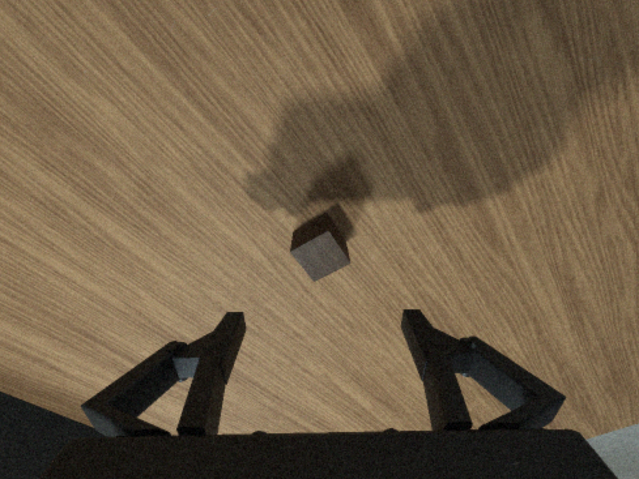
> Tell me how far into the scene the cube located at (319, 247) sits, measured from the camera. (Unit: cm) Answer in a sentence.
Along the camera's viewing axis, the cube located at (319, 247) is 17.2 cm out.
> When you look at this picture and think about how far things are from the camera, which would you say is nearer, pixel (49, 350) or pixel (250, 222)? Answer in a sentence.
Of pixel (250, 222) and pixel (49, 350), the one nearer the lens is pixel (250, 222).
> Between pixel (37, 206) and pixel (51, 366), which is further from where the shot was taken? Answer in a sentence.
Out of pixel (51, 366) and pixel (37, 206), the one further from the camera is pixel (51, 366).
> Check: pixel (76, 299) nearer than 10 cm to camera? True or false?
False.
